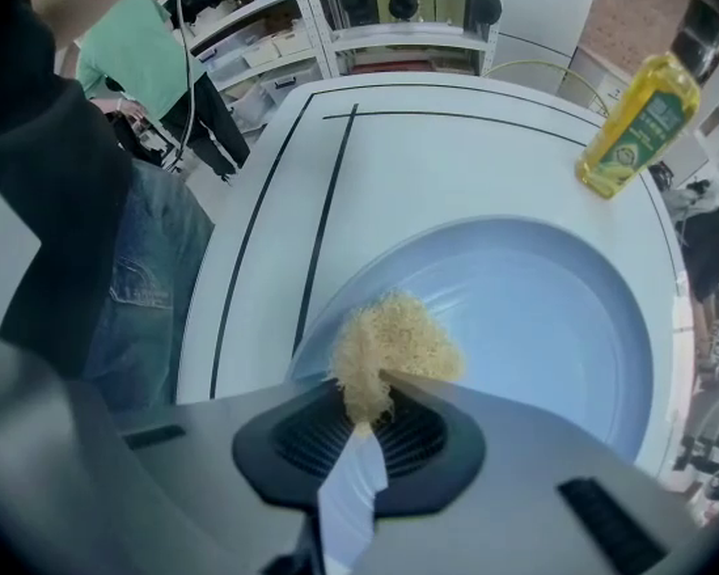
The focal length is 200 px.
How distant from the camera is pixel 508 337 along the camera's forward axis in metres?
0.11

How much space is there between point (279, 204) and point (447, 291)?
0.16 metres

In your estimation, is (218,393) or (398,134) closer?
(218,393)

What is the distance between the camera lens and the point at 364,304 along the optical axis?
0.13 m

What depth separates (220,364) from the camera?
0.14 meters

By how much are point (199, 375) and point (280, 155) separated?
24.1 centimetres

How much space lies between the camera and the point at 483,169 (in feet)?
0.45

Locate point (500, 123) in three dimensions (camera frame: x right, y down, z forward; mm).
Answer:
(157, -178, 146)

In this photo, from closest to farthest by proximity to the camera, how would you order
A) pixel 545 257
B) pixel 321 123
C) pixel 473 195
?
pixel 545 257 → pixel 473 195 → pixel 321 123

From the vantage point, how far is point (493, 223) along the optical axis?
9.5cm

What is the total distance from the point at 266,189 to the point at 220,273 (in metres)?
0.10

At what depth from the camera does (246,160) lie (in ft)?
0.65

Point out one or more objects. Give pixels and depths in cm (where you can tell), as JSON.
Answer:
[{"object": "frizzy yellow sponge", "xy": [393, 345]}, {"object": "yellow bottle", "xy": [635, 125]}, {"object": "pale blue plate", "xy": [541, 315], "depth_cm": 10.1}]

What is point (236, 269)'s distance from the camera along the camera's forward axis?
162 mm

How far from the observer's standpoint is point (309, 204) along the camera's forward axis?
162 millimetres

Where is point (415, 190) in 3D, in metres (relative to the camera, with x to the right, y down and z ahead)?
(0.046, -0.078, 0.145)

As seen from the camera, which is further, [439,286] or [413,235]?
[413,235]

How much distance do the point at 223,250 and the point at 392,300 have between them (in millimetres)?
167
